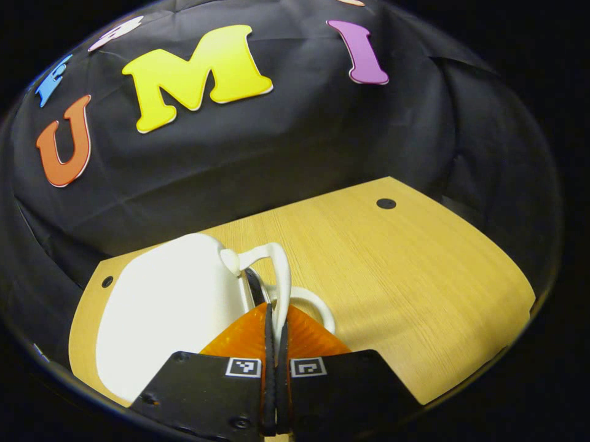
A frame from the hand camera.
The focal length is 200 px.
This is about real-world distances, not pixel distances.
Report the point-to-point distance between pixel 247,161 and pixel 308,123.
Best guess: 0.186 m.
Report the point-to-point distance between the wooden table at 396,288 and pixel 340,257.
Best guess: 0.132 m.
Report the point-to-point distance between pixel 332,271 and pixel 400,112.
Best guess: 0.563 m.
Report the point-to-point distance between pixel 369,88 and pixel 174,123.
Best guess: 0.518 m.
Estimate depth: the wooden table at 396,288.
It's about 0.286 m away.
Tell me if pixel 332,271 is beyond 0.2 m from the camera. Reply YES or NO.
YES.
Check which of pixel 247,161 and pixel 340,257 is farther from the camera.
It's pixel 247,161.
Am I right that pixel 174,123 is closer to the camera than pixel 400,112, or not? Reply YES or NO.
YES.
